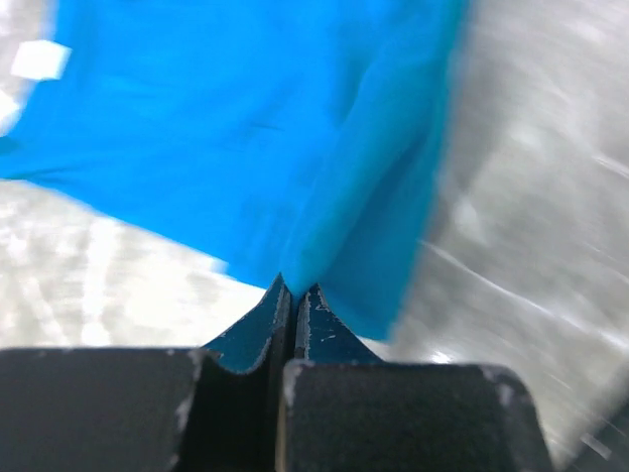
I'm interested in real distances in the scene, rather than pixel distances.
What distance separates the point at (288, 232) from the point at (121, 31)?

Approximately 198 mm.

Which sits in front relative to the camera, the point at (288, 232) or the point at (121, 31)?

The point at (288, 232).

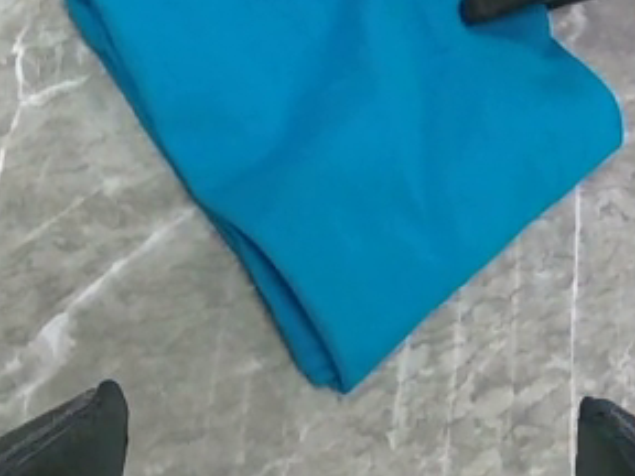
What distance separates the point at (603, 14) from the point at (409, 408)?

Approximately 312 mm.

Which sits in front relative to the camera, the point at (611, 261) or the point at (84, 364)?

The point at (84, 364).

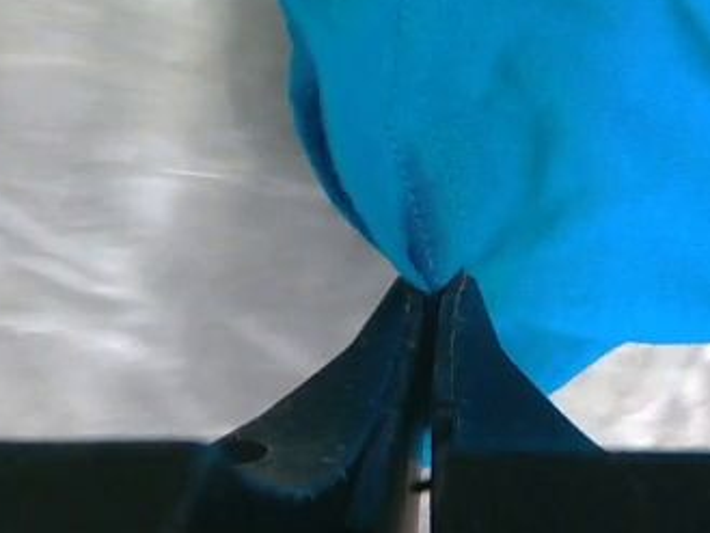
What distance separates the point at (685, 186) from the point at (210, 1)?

Approximately 102 mm.

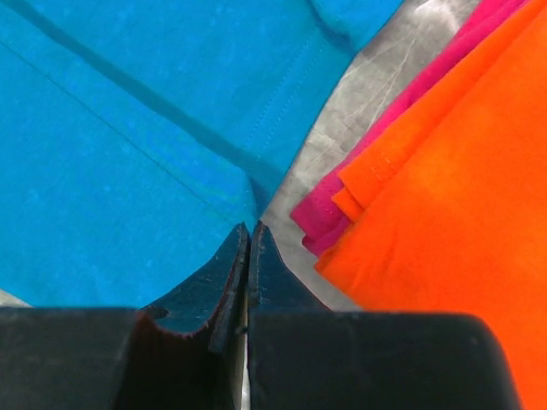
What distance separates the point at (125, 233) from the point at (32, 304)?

Approximately 48 mm.

